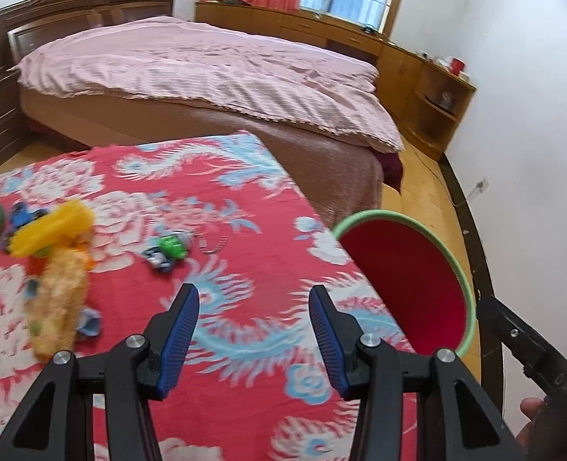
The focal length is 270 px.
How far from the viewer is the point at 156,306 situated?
188 millimetres

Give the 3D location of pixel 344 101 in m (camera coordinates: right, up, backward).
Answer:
(0.189, 0.377, -0.704)

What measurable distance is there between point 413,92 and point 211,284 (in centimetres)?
267.0

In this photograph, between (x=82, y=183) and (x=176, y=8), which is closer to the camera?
(x=82, y=183)

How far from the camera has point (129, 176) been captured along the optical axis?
0.279m

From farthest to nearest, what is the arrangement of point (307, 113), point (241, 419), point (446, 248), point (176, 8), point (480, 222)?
point (176, 8) > point (480, 222) > point (307, 113) > point (446, 248) > point (241, 419)

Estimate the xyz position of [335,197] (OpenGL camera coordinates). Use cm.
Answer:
(15.0, 9.1, -74.2)

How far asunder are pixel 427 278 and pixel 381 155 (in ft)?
1.420

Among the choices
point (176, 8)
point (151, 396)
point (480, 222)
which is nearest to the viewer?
point (151, 396)

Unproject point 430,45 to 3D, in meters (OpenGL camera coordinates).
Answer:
(1.772, 2.082, -2.145)

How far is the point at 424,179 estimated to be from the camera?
5.748 ft

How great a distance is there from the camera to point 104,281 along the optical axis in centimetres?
18.6

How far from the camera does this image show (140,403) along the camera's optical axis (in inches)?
1.98

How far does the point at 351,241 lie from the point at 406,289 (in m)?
0.156

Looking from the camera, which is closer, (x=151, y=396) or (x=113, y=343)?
(x=151, y=396)

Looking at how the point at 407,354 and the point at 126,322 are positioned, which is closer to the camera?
the point at 407,354

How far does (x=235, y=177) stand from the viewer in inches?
12.66

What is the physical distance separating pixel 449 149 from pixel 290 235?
7.470ft

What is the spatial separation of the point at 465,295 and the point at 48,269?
0.479 meters

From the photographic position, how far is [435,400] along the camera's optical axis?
0.186ft

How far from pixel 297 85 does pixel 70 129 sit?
101.7 centimetres

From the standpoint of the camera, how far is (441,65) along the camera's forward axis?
1942mm

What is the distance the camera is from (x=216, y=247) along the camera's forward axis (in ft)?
0.798
